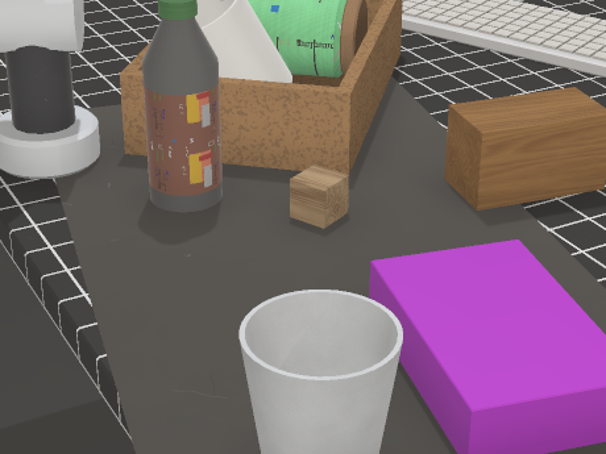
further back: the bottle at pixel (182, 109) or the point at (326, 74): the point at (326, 74)
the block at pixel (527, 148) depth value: 99.1 cm
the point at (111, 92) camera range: 122.0 cm
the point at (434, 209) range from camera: 100.4 cm
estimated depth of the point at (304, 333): 71.4 cm
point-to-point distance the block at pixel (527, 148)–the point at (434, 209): 8.9 cm
